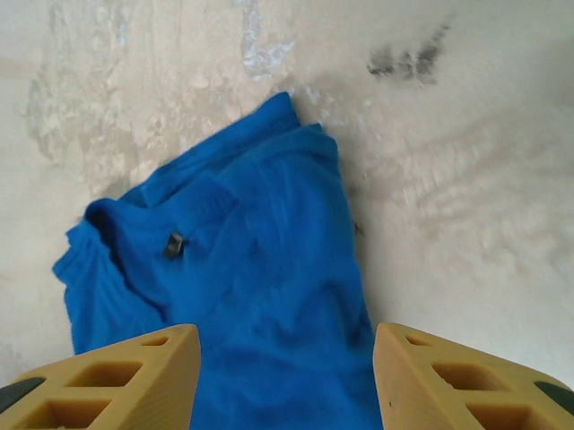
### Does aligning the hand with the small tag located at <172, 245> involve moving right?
no

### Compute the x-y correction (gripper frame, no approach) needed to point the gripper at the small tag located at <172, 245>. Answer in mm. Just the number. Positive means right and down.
-71, 42

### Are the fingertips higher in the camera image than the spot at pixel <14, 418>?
yes

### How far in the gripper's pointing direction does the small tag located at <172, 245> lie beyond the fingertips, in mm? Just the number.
115

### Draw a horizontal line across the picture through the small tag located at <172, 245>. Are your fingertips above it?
no

